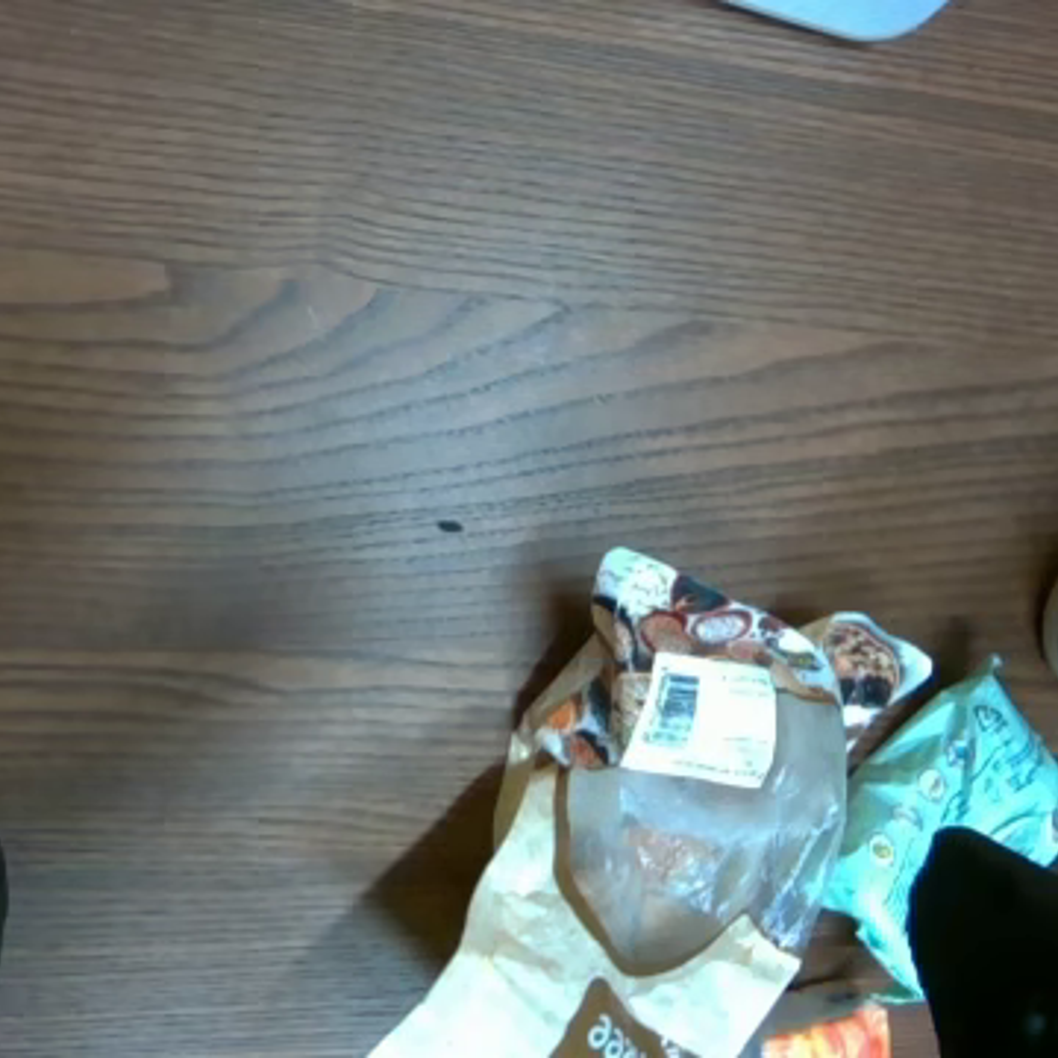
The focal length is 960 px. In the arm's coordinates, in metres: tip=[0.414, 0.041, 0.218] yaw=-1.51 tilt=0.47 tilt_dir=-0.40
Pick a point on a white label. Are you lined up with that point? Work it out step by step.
White label: at (703, 736)
Spot straight below the gripper: (294, 608)
Gap right in the image ≈ 0.120 m
Gap up in the image ≈ -0.034 m
Image right, in the arm's axes = (cos(yaw), sin(yaw)) = (cos(-1.51), sin(-1.51)) = (0.061, -0.998)
Image up, in the arm's axes = (-sin(yaw), cos(yaw)) = (0.998, 0.061)
Move = gap right * image right + gap up * image up = 0.120 * (0.061, -0.998) + (-0.034) * (0.998, 0.061) = (-0.027, -0.122) m
Goal = tip + move = (0.414, 0.041) + (-0.027, -0.122) = (0.387, -0.081) m
Distance to move = sqrt((-0.027)^2 + (-0.122)^2) = 0.125 m
Lined up (within 0.02 m)? 0.125 >= 0.02, so no
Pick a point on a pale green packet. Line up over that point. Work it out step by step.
Pale green packet: at (965, 768)
Spot straight below the gripper: (294, 608)
Gap right in the image ≈ 0.242 m
Gap up in the image ≈ -0.060 m
Image right, in the arm's axes = (cos(yaw), sin(yaw)) = (cos(-1.51), sin(-1.51)) = (0.061, -0.998)
Image up, in the arm's axes = (-sin(yaw), cos(yaw)) = (0.998, 0.061)
Move = gap right * image right + gap up * image up = 0.242 * (0.061, -0.998) + (-0.060) * (0.998, 0.061) = (-0.045, -0.245) m
Goal = tip + move = (0.414, 0.041) + (-0.045, -0.245) = (0.369, -0.204) m
Distance to move = sqrt((-0.045)^2 + (-0.245)^2) = 0.249 m
Lined up already (within 0.02 m)? 0.249 >= 0.02, so no
